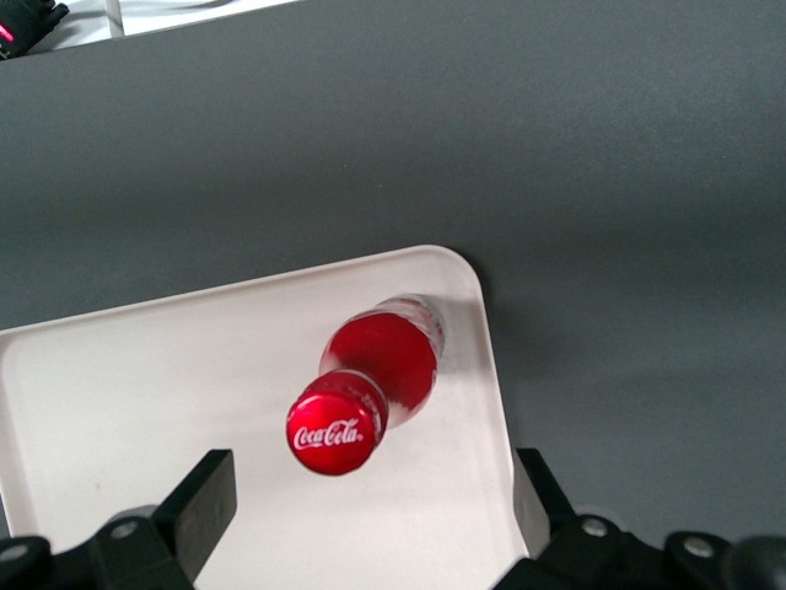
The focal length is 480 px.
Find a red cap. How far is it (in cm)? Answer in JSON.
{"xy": [337, 423], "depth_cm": 13.4}
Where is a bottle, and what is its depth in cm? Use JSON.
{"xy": [381, 359], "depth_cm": 17.7}
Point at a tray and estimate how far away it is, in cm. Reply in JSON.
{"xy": [118, 396], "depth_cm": 34.3}
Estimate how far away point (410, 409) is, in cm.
18.7
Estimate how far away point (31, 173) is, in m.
0.336
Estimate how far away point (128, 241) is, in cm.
33.2
